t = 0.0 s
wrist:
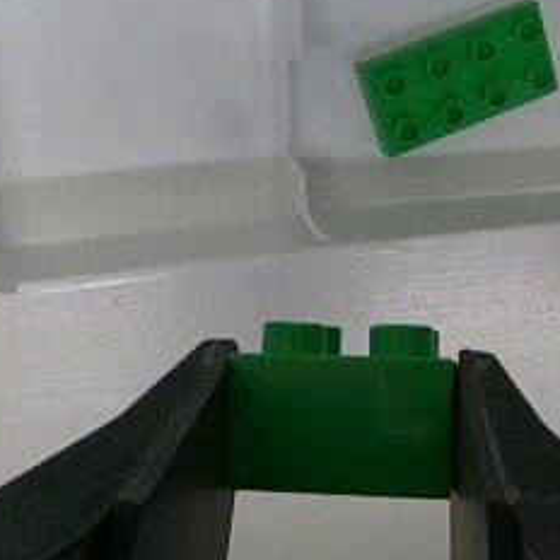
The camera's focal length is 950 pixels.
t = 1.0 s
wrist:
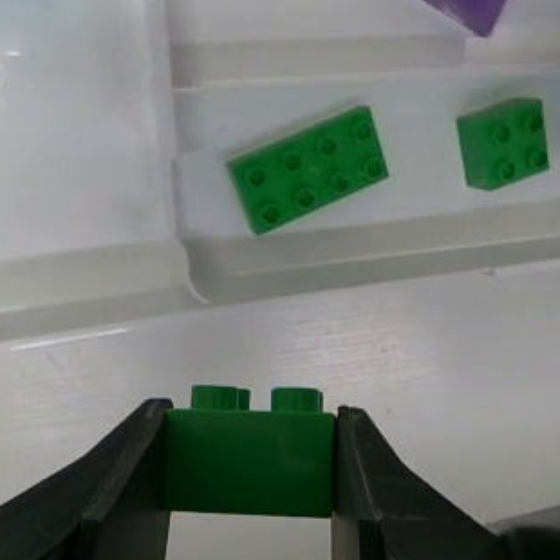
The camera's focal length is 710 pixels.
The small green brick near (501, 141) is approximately 0.04m in width.
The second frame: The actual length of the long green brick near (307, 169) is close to 0.06m.
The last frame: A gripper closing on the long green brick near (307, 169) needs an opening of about 0.03m.
